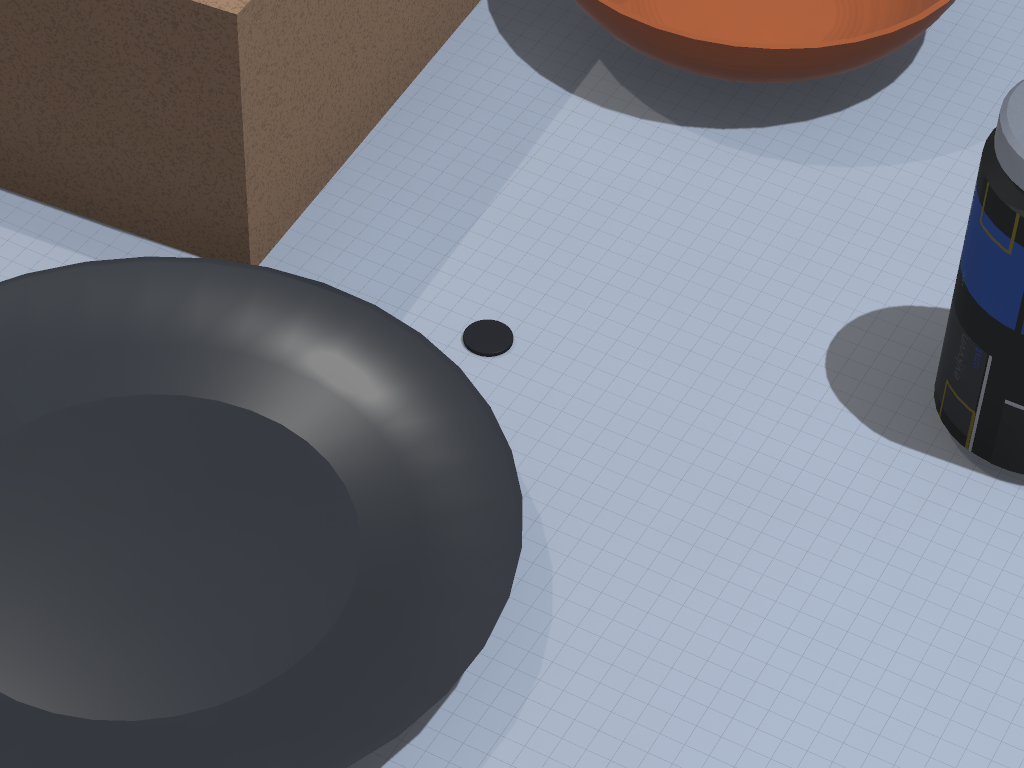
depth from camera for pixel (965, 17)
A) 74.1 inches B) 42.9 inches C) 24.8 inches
B
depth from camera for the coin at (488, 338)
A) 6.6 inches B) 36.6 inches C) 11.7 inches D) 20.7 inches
B
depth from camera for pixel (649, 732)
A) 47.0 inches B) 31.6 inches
B
